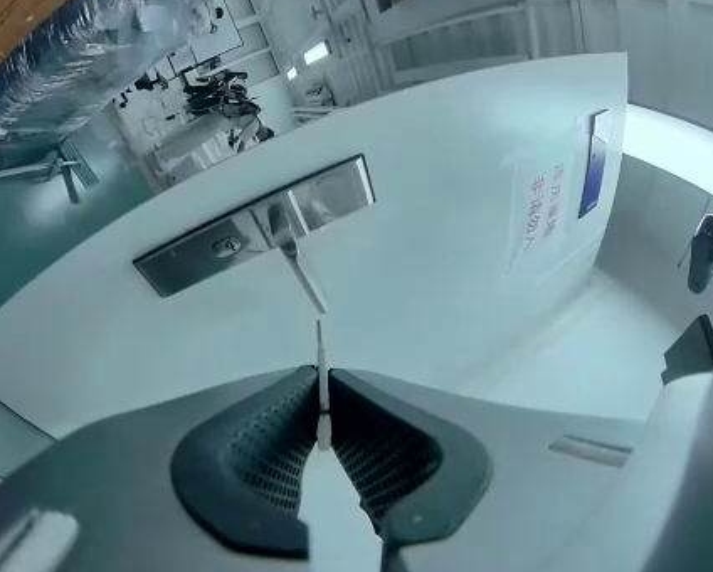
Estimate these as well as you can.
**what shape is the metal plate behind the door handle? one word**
Rectangular

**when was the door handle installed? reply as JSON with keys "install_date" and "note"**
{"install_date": null, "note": "can't tell from the photo"}

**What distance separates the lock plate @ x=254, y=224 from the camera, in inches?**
approximately 11.0 in

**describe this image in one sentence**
A wide-angle, teal-tinted view of a dark gripper holding a thin pointed object in front of a pale door with a metal lever handle and red writing, with a cluttered room beyond it.

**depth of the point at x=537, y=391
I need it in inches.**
approximately 30.1 in

